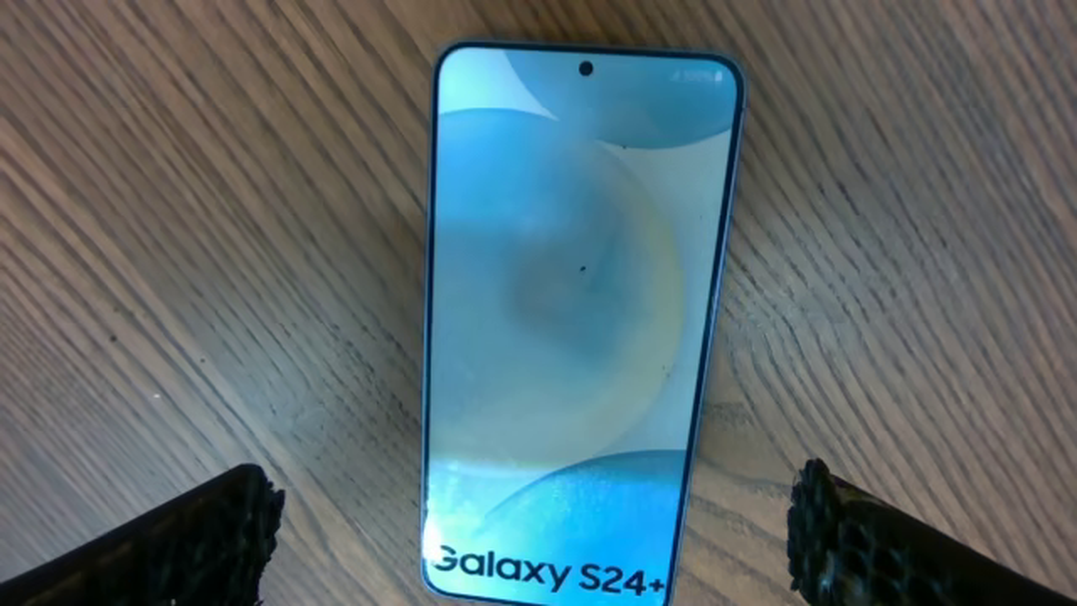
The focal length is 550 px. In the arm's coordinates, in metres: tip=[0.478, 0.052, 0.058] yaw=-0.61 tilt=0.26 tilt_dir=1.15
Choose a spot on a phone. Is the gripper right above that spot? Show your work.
Phone: pixel (572, 303)
Where the gripper would land: (547, 387)
Error right in the image ≈ 0.007 m
Error up in the image ≈ 0.023 m
Image right, in the arm's axes = (cos(yaw), sin(yaw)) = (cos(-0.61), sin(-0.61)) = (0.820, -0.573)
Image up, in the arm's axes = (-sin(yaw), cos(yaw)) = (0.573, 0.820)
Move = error right × image right + error up × image up = 0.007 × (0.820, -0.573) + 0.023 × (0.573, 0.820) = (0.019, 0.015) m
New position = tip + move = (0.478, 0.052) + (0.019, 0.015) = (0.497, 0.067) m
Length of the move = √(0.019² + 0.015²) = 0.024 m
Lined up (within 0.02 m)? 0.024 ≥ 0.02, so no
